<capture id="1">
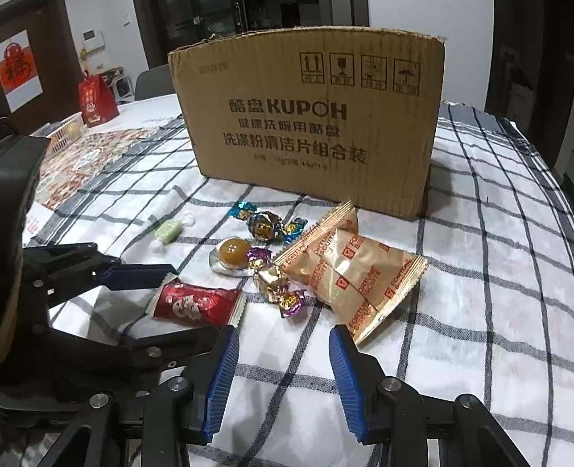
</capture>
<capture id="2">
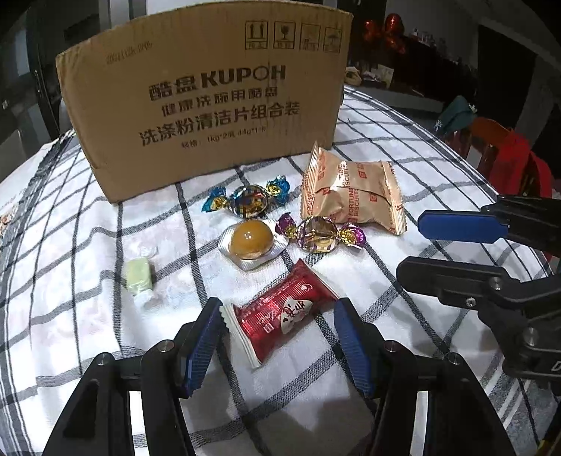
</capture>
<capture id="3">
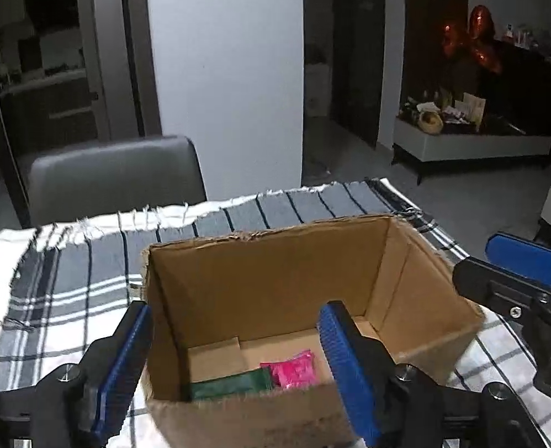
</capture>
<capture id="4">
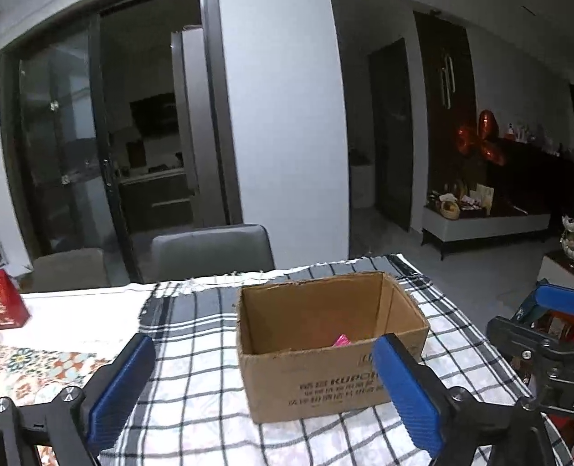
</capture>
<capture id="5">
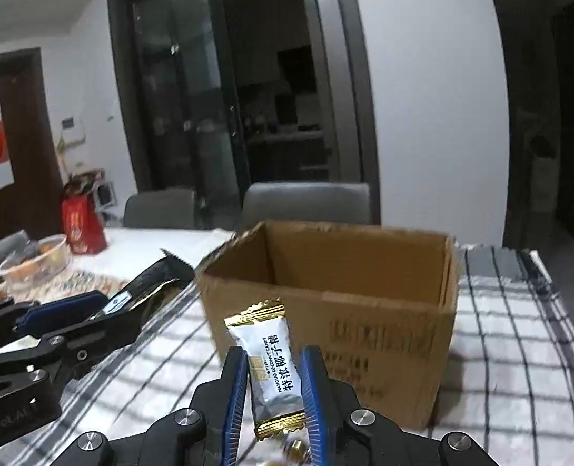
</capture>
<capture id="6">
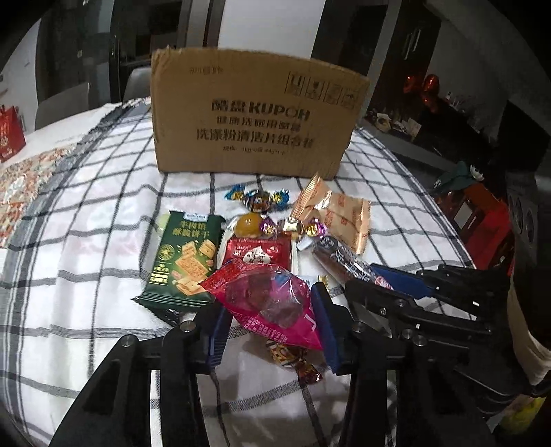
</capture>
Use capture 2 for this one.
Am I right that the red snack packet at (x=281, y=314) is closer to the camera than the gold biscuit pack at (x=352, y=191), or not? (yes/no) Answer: yes
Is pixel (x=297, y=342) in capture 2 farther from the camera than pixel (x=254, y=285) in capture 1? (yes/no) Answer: no
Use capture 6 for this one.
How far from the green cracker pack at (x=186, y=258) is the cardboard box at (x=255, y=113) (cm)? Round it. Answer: 16
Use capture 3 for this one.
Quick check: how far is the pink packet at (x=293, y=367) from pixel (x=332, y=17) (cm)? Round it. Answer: 358
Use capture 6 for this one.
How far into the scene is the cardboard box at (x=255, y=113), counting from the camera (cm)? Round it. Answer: 19
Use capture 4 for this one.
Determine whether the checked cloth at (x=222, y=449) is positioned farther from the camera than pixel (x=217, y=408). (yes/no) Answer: no
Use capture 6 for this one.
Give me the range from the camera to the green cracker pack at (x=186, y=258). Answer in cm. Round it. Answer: 15
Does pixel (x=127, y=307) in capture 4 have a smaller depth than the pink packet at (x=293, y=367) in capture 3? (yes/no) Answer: no
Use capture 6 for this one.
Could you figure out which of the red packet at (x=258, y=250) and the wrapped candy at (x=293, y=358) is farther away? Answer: red packet
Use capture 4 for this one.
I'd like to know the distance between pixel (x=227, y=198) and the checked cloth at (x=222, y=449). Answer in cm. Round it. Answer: 130
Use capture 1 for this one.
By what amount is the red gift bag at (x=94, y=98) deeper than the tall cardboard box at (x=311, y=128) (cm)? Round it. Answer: 49
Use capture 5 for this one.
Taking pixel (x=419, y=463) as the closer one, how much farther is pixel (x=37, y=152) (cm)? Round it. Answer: 178
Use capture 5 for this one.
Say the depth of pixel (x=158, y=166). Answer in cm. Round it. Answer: 209
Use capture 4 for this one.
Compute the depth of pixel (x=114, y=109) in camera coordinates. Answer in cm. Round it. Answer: 296
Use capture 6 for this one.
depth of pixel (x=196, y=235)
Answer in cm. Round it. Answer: 16
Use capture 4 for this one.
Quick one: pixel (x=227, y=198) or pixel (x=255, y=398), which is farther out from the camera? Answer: pixel (x=227, y=198)
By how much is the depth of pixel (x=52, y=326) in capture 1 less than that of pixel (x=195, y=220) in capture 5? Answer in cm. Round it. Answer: 80
